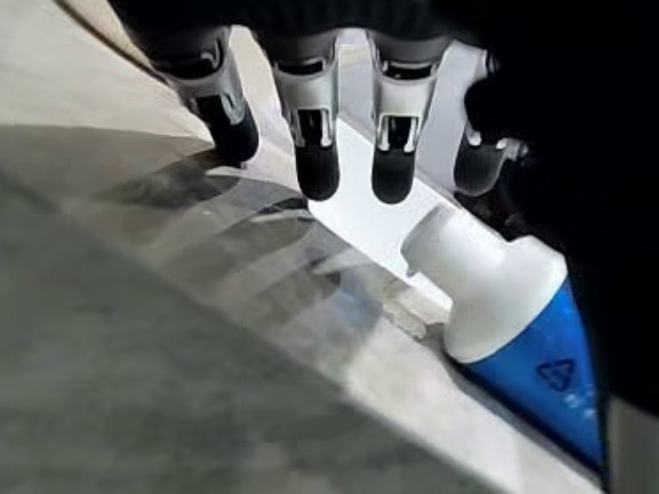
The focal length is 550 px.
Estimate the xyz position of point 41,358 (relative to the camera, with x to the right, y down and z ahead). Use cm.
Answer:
(-5.4, 2.1, 10.8)

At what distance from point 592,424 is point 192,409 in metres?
0.123

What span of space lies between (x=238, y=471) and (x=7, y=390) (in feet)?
0.172

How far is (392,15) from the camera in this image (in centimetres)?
7.6

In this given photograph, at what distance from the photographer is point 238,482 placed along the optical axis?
13.2cm

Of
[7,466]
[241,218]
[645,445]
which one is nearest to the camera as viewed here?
[645,445]

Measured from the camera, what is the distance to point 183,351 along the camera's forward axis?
0.117m

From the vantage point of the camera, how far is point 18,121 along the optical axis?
0.095 metres

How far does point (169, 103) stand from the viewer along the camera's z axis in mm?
185

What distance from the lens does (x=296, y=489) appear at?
0.442ft

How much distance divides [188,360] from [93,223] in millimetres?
36

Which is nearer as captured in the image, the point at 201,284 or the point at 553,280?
the point at 201,284

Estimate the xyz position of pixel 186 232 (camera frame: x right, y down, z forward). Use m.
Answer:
(-0.029, -0.003, 0.117)

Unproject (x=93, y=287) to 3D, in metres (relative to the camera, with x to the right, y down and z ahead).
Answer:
(-0.043, 0.008, 0.105)

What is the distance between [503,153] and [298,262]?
0.071 meters

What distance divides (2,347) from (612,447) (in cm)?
10.4

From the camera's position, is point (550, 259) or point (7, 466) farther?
point (550, 259)

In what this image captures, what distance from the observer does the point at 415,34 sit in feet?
0.270

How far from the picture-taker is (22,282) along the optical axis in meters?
0.100

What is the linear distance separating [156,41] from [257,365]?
69mm

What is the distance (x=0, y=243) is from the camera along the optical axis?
0.096m

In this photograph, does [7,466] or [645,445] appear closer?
[645,445]

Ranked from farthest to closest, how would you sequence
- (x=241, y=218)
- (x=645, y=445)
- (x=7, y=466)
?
(x=241, y=218), (x=7, y=466), (x=645, y=445)
